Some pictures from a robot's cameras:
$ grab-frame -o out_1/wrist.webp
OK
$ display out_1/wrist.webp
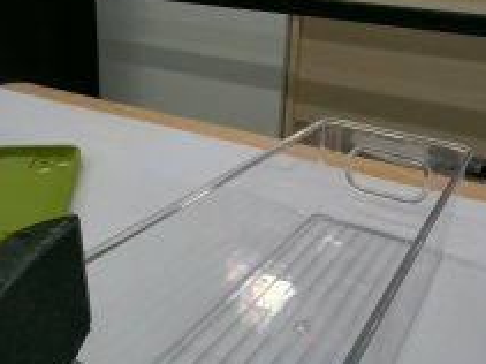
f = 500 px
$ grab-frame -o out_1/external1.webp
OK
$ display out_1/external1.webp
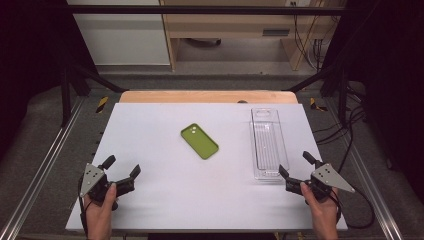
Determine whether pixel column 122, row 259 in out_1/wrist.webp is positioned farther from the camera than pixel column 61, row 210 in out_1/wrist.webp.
No.
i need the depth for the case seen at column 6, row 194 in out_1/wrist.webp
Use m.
Somewhere near 0.373m.
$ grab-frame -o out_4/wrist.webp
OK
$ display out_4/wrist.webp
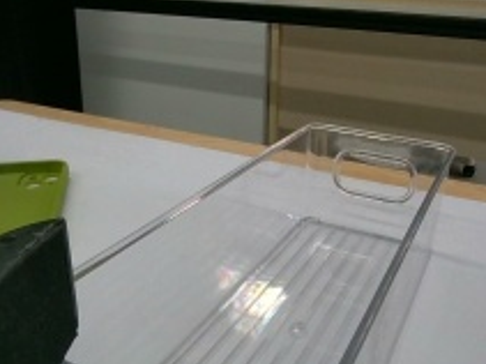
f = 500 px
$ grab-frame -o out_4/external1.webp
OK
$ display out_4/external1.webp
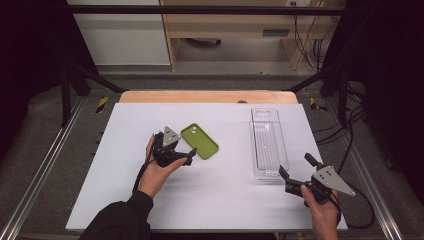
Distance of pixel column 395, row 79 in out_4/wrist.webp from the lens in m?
The depth is 1.429m.
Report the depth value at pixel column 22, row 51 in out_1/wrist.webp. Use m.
1.544m, roughly.
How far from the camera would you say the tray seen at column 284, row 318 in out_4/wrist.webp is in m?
It's 0.262m away.
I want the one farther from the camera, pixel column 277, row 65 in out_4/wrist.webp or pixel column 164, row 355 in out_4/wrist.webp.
Farther: pixel column 277, row 65 in out_4/wrist.webp
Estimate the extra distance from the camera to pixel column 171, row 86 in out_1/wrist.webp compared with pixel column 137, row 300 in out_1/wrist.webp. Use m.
Pixel column 171, row 86 in out_1/wrist.webp is 1.606m farther back.
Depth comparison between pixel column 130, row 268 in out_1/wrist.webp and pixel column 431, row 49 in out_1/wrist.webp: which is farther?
That's pixel column 431, row 49 in out_1/wrist.webp.
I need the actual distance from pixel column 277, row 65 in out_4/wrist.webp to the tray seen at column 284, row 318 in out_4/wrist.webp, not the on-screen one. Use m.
Just about 1.395m.
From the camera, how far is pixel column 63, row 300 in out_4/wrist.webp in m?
Maybe 0.090m.
